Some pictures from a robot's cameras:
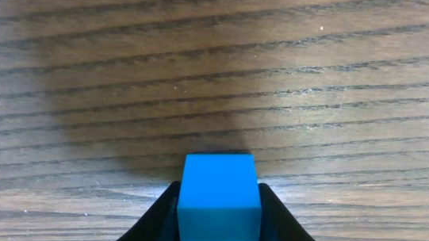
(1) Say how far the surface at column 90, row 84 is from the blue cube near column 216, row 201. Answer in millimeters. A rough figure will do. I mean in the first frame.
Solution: About 58 mm apart.
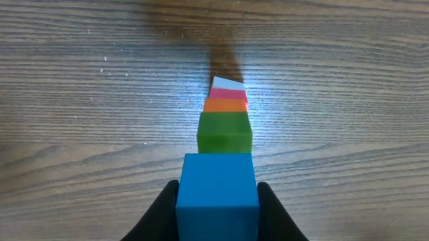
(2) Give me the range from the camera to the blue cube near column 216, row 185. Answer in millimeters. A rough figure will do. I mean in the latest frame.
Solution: Roughly 87 mm.
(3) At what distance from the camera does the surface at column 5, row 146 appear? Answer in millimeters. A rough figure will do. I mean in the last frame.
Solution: Maybe 243 mm.
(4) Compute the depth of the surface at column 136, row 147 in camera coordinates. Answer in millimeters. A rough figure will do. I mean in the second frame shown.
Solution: It's 242 mm away.
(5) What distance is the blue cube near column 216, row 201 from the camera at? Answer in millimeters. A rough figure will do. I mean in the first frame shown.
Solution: 79 mm from the camera.
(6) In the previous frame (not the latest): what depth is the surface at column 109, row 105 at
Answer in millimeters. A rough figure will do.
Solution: 94 mm.
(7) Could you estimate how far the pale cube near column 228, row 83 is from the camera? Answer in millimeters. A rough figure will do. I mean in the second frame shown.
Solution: I'd estimate 206 mm.
